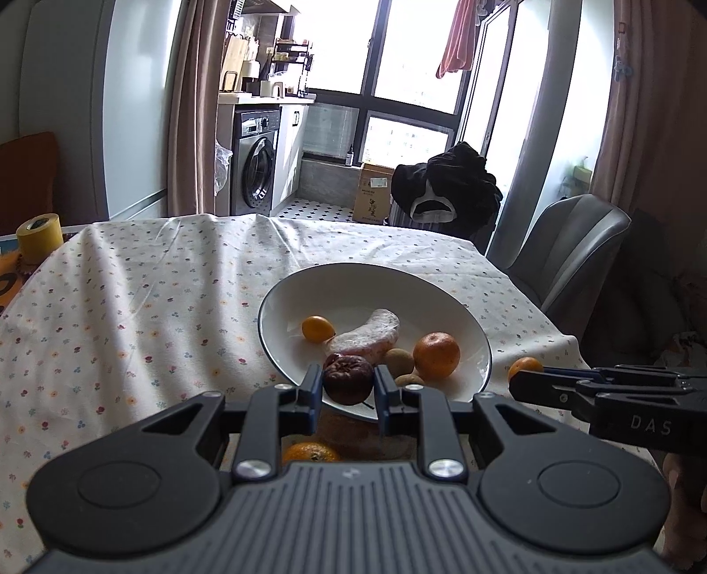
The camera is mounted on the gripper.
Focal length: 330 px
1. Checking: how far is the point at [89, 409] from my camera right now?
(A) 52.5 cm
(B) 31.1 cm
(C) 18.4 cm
C
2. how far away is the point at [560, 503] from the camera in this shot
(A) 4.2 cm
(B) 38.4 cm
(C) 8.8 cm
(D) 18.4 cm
A
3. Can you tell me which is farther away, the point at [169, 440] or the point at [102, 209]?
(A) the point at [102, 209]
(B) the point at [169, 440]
A
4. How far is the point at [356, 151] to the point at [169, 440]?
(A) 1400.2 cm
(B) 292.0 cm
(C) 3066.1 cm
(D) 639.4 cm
B
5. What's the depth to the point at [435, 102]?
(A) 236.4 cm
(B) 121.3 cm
A
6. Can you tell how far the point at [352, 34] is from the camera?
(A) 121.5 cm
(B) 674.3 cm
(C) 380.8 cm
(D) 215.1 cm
D
